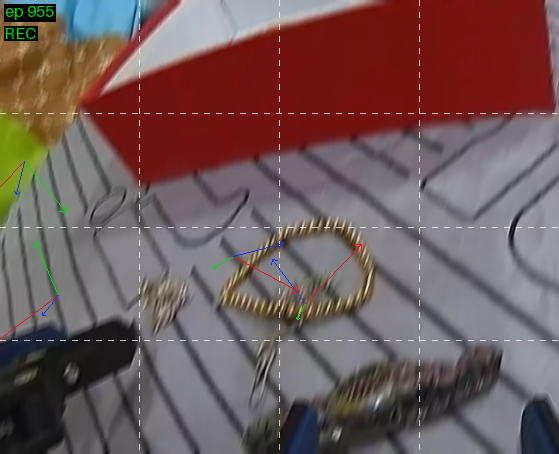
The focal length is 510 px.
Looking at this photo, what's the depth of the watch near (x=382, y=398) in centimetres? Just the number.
13.6
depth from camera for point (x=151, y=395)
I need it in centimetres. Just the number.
19.1
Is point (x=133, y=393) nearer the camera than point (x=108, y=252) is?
Yes.
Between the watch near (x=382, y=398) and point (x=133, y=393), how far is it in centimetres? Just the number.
11.0
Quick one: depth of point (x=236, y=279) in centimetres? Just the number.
20.6
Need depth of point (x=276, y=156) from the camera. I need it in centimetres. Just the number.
25.2
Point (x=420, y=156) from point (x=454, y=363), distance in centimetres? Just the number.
9.6
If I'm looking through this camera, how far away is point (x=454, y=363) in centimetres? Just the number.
14.2
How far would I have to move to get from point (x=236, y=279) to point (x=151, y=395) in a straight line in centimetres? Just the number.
5.8
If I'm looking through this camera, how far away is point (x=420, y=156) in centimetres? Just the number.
20.6
